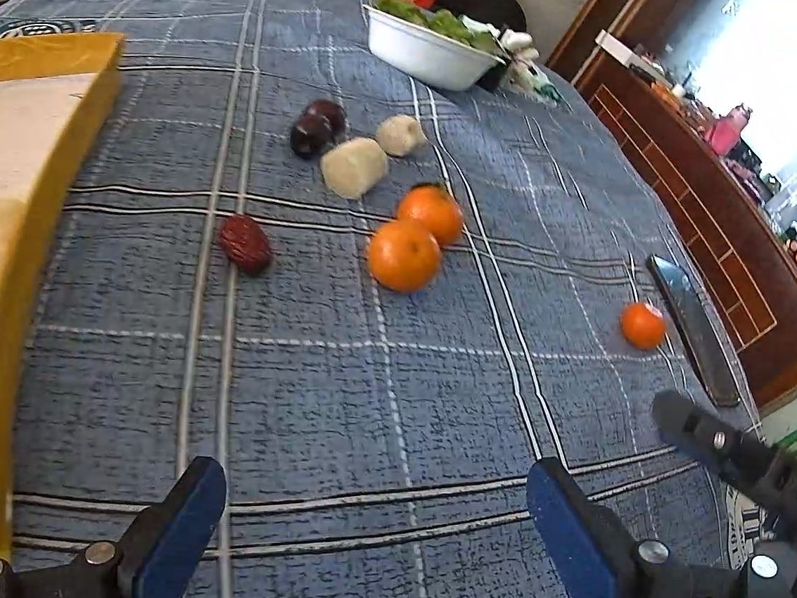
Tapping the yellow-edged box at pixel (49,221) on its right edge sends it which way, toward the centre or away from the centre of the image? away from the centre
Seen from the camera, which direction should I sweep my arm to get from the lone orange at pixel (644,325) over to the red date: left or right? left
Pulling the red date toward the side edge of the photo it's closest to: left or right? left
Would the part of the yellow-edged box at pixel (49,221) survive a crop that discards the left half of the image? no
